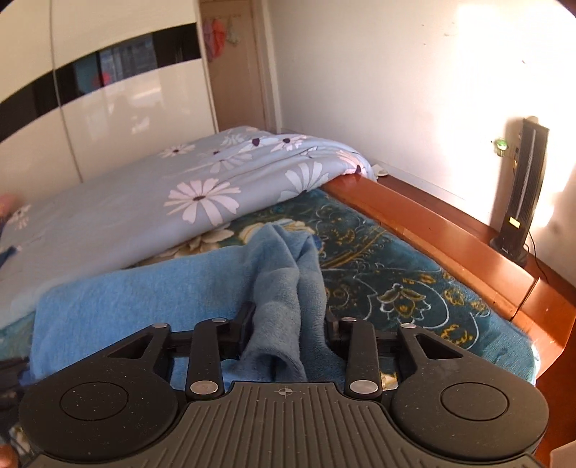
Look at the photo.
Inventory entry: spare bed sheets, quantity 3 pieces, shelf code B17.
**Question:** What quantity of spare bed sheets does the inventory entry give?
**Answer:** The entry gives a quantity of 3 pieces.

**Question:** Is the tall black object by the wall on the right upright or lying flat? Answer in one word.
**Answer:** Upright

**Question:** What is the Euclidean distance between the bed at <450, 230> and the grey daisy quilt at <143, 202>?
**Answer:** 763 millimetres

**Question:** If I'm looking through this camera, how far away is the teal flowered sheet at <396, 288>?
**Answer:** 384 millimetres

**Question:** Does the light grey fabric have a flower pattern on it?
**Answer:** Yes, it does.

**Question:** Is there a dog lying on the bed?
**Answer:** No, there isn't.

